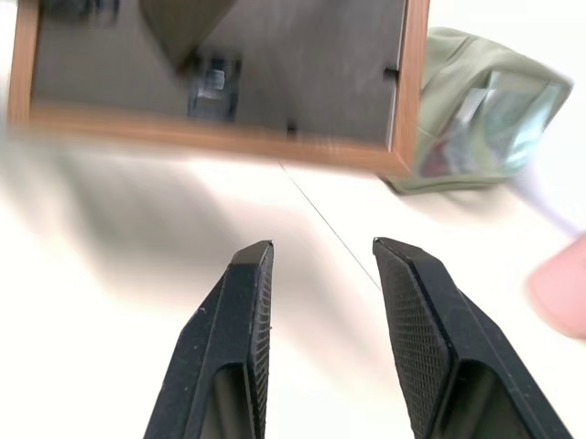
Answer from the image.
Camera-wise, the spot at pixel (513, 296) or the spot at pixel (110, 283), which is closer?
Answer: The spot at pixel (110, 283)
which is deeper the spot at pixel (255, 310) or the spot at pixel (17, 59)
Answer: The spot at pixel (17, 59)
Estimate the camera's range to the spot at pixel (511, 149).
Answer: 0.434 meters
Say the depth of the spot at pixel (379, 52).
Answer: 0.148 meters
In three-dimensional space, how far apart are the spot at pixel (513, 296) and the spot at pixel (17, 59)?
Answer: 0.438 meters
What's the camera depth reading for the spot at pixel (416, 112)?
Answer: 0.152 meters
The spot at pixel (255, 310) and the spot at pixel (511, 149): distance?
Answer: 0.471 meters
